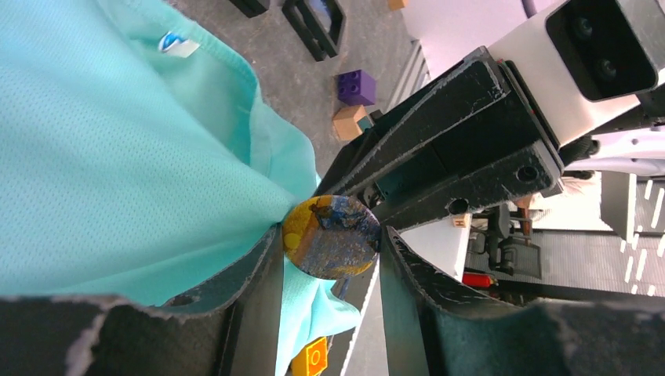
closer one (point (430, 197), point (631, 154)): point (430, 197)
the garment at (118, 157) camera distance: 13.3 cm
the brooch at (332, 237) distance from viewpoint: 13.6 cm
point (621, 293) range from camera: 365.3 cm
